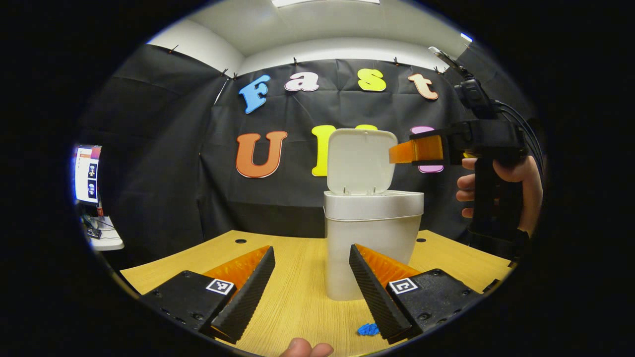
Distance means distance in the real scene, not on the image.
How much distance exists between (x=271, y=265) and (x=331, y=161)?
33.2 centimetres

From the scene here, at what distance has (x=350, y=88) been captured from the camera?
2.496ft

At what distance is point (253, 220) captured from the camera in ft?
2.45

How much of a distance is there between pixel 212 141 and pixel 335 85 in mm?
826

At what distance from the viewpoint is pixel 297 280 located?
0.34 metres

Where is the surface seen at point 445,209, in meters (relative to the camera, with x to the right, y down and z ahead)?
(0.689, 0.170, 0.614)

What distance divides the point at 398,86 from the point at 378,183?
2.752 feet

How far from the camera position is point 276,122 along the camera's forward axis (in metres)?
0.79

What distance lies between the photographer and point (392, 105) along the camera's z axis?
0.73m

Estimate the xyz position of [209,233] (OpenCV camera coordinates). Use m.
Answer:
(-0.630, 0.354, 0.747)

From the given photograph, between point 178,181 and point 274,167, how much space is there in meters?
0.55

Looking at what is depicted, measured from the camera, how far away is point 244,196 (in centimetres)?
75.5

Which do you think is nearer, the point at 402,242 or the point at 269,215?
the point at 402,242

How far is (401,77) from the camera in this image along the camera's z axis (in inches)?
28.70

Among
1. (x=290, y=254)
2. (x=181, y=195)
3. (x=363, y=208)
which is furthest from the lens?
(x=181, y=195)

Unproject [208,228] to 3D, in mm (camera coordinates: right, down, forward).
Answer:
(-630, 317, 745)

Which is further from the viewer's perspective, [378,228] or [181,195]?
[181,195]

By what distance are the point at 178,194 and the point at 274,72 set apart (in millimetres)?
1068

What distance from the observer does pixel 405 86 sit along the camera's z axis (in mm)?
716

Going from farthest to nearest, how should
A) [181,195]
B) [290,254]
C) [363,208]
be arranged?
[181,195]
[290,254]
[363,208]

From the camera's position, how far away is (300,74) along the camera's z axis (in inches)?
31.60

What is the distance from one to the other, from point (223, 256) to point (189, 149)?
68.4 cm
